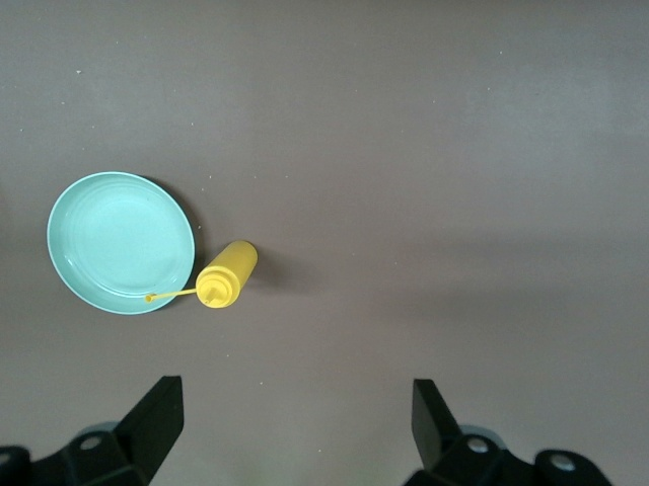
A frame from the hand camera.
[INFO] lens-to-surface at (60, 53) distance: 19.5 inches
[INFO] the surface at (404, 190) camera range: 21.1 inches
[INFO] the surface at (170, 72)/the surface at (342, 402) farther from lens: The surface at (342, 402)
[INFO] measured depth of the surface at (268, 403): 24.0 inches
